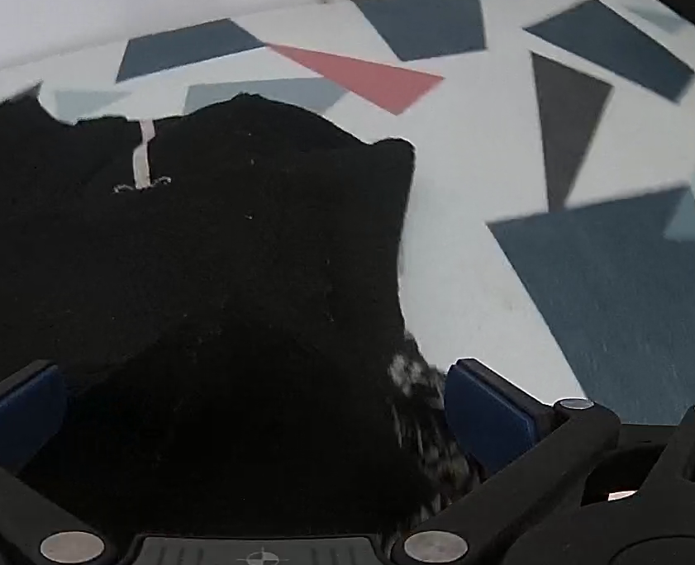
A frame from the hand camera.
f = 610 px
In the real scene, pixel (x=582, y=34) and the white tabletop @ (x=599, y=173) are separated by 0.17m, point to point.
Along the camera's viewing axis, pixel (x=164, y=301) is 0.23m out.
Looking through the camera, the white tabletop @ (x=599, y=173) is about 0.30m away.
